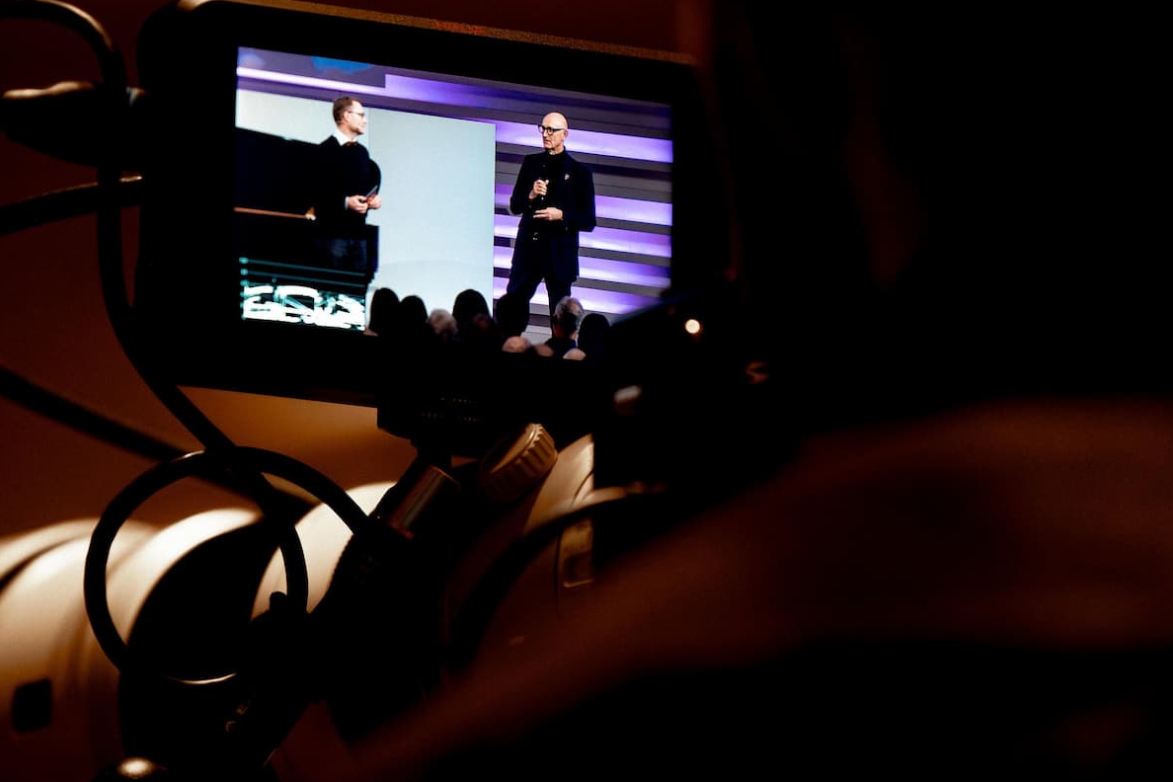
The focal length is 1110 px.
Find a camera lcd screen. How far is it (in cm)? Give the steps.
Location: (429, 189)
Edges: (236, 182), (670, 201)
Size in the image = sqrt((670 - 236)**2 + (201 - 182)**2) = 434 px
True size ~ 11.0 cm
Distance = focal length * true size / size in the image = 1110 * 11.0 / 434 = 28.1 cm
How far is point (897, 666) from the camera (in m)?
0.140
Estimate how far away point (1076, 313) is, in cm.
15.6
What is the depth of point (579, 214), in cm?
28.4
